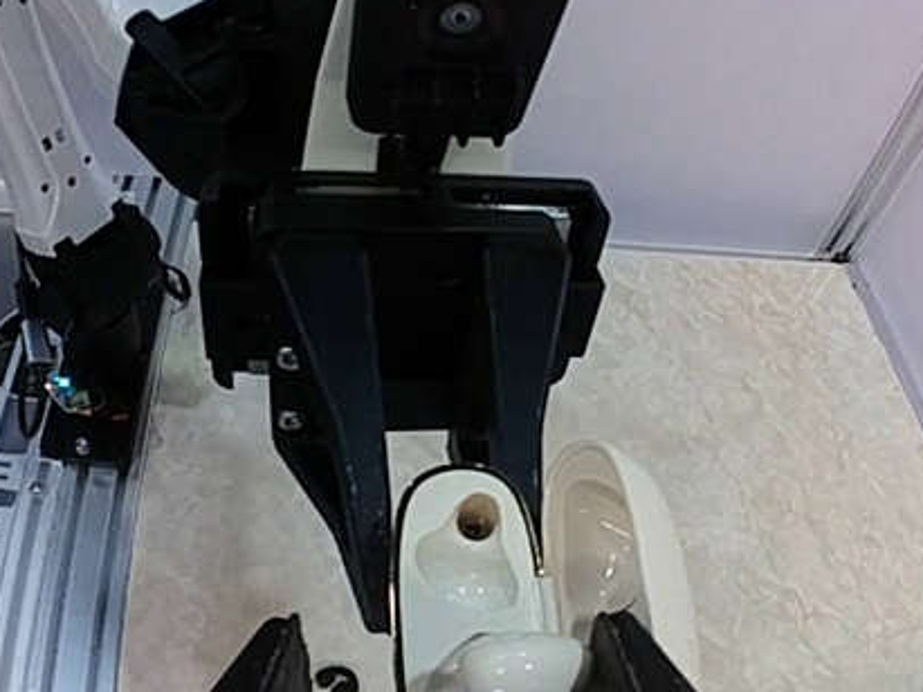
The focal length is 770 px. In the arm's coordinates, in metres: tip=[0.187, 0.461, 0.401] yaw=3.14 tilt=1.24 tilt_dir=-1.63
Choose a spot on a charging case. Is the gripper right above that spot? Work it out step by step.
Charging case: at (477, 585)
Spot straight below the gripper: (442, 661)
Gap right in the image: about 0.005 m
Gap up in the image: about 0.012 m
Image right, in the arm's axes = (cos(yaw), sin(yaw)) = (cos(3.14), sin(3.14)) = (-1.000, 0.002)
Image up, in the arm's axes = (-sin(yaw), cos(yaw)) = (-0.002, -1.000)
Move = gap right * image right + gap up * image up = 0.005 * (-1.000, 0.002) + 0.012 * (-0.002, -1.000) = (-0.005, -0.012) m
Goal = tip + move = (0.187, 0.461) + (-0.005, -0.012) = (0.182, 0.449) m
Length of the move = sqrt((-0.005)^2 + (-0.012)^2) = 0.013 m
Lined up (within 0.02 m)? 0.013 < 0.02, so yes
